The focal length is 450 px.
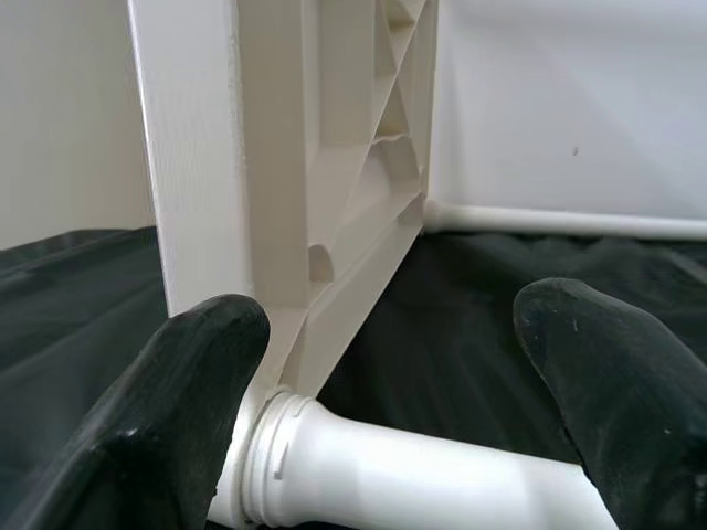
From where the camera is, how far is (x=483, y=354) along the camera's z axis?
25.7 cm

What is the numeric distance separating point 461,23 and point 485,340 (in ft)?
1.545

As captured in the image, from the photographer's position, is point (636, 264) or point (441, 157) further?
point (441, 157)

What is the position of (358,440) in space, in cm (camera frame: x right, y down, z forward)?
(0.2, 5.9, 14.6)

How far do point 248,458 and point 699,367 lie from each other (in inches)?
5.10

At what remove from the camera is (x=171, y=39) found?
134 millimetres

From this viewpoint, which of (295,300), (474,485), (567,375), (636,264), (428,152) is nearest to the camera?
(567,375)

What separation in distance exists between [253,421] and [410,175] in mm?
394

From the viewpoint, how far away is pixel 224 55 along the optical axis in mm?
137

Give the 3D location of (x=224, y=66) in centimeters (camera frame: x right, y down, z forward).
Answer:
(-4.0, -6.0, 13.8)

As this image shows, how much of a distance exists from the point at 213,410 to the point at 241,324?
0.061ft

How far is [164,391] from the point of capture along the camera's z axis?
6.2 cm

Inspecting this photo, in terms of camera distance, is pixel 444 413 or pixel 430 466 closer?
pixel 430 466

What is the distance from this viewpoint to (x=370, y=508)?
143 millimetres

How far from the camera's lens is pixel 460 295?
353 millimetres

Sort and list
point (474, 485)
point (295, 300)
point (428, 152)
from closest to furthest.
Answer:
point (474, 485) < point (295, 300) < point (428, 152)

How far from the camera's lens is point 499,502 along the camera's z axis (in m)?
0.134

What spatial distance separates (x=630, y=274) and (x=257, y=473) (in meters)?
0.369

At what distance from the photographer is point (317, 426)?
0.490ft

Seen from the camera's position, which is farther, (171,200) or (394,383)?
(394,383)

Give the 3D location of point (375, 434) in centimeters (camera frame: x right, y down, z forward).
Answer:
(0.7, 5.8, 14.9)

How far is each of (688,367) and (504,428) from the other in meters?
0.147

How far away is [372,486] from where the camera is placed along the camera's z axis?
143 mm
